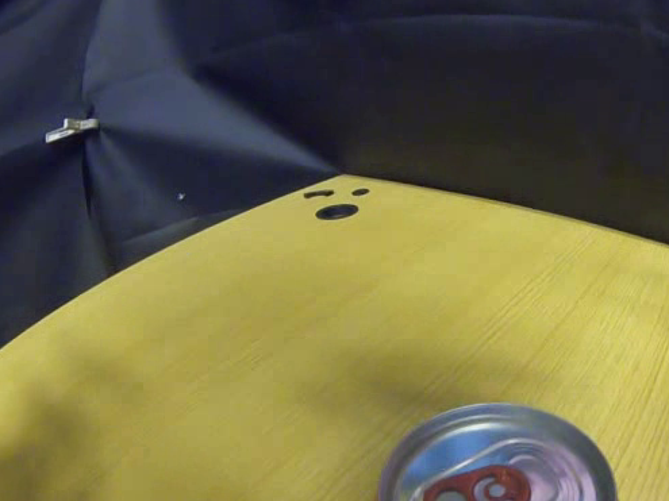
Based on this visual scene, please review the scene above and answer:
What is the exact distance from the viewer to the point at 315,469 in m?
0.21

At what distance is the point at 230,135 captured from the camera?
2.388 feet

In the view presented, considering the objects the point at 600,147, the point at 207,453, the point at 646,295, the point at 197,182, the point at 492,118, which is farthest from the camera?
the point at 197,182

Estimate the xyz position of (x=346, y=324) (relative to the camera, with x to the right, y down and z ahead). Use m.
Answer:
(0.009, 0.064, 0.330)

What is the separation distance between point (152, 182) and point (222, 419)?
2.139ft

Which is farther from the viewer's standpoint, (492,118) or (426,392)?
(492,118)

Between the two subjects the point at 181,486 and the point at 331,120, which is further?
the point at 331,120

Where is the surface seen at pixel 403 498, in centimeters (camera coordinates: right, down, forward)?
(1.2, 6.5, 8.5)

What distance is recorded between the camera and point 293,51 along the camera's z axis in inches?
21.81

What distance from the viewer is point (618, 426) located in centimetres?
18.3

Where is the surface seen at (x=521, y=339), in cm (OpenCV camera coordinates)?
(12.8, 6.9, 27.3)

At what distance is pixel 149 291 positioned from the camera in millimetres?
452

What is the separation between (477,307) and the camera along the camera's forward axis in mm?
319

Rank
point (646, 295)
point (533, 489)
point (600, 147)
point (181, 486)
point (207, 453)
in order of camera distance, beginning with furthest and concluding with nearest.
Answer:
point (600, 147) → point (646, 295) → point (207, 453) → point (181, 486) → point (533, 489)

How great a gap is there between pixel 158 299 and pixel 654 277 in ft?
1.59

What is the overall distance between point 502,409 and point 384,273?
299 mm

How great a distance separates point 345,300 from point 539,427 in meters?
0.28

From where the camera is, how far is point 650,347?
0.762ft

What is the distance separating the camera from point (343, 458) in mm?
211

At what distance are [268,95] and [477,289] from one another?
1.677ft

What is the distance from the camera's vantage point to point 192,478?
0.22m

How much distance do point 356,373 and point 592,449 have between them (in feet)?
0.68

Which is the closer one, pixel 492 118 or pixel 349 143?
pixel 492 118
